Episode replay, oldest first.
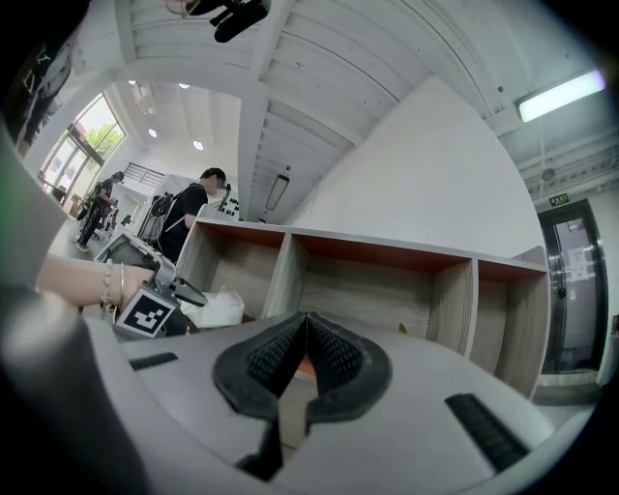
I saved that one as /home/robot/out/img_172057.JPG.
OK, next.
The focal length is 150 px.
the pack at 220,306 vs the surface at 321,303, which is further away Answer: The surface at 321,303.
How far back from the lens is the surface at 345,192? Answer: 1305 mm.
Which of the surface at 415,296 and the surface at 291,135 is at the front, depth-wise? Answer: The surface at 415,296.
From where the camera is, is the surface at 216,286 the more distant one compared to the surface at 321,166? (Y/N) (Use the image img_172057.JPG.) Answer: N.
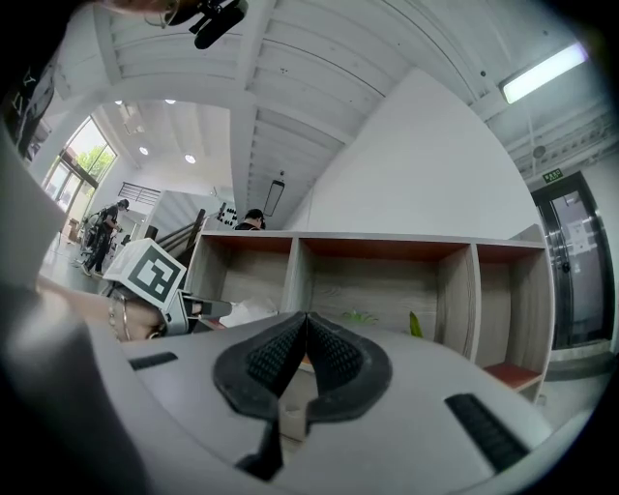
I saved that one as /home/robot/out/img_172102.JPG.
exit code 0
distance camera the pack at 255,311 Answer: 278 mm.
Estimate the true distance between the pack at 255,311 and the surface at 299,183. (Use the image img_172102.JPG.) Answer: 2391 mm.
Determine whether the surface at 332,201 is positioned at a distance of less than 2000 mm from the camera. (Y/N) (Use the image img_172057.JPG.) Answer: Y.
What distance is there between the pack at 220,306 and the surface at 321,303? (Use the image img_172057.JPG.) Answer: 209 mm.
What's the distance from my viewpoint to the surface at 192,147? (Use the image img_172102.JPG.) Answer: 2860 mm.
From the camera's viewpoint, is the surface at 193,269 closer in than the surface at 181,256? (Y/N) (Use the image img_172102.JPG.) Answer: Y.
